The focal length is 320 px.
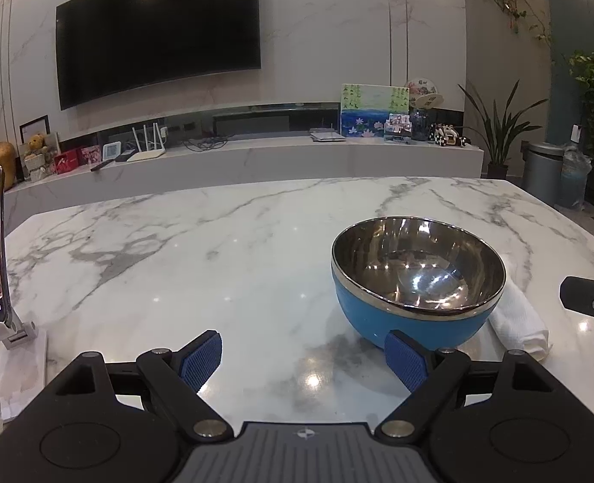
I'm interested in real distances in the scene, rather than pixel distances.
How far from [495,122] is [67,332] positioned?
2.078m

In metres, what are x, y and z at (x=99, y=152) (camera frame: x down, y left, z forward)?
(-0.556, 1.199, 1.625)

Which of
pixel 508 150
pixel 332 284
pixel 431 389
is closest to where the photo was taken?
pixel 431 389

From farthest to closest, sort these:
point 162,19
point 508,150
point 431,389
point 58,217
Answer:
point 508,150 > point 162,19 > point 58,217 > point 431,389

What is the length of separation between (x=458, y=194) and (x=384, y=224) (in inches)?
14.43

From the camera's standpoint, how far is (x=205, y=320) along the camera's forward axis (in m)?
0.270

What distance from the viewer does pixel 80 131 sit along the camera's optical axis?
5.113 ft

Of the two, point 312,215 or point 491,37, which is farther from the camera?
point 491,37

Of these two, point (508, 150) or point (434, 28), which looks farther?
point (508, 150)

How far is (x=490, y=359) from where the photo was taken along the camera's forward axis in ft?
0.682

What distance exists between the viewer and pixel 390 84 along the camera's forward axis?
158.8 centimetres

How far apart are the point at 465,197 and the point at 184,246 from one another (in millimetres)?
484

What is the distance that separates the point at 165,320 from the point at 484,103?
208.7cm

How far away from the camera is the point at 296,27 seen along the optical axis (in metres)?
1.421

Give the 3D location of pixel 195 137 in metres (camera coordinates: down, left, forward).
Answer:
(-0.586, 0.571, 1.674)

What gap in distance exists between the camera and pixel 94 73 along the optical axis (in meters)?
1.338

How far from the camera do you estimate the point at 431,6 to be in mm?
1367

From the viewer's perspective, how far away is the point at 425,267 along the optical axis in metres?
0.254

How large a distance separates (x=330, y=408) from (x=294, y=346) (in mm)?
63

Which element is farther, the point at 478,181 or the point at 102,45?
the point at 102,45

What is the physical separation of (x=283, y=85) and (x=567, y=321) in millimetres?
1657

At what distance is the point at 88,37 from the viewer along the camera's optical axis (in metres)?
1.227

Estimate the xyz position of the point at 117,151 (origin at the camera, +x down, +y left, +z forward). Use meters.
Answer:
(-0.535, 1.045, 1.605)
